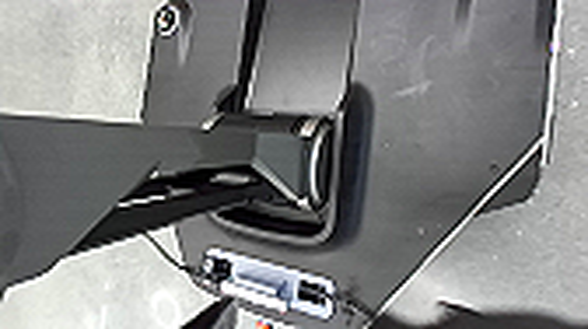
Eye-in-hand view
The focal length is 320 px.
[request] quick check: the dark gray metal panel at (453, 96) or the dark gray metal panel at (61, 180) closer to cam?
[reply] the dark gray metal panel at (61, 180)
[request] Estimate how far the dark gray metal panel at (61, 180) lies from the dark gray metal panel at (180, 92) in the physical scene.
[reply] 0.455 m
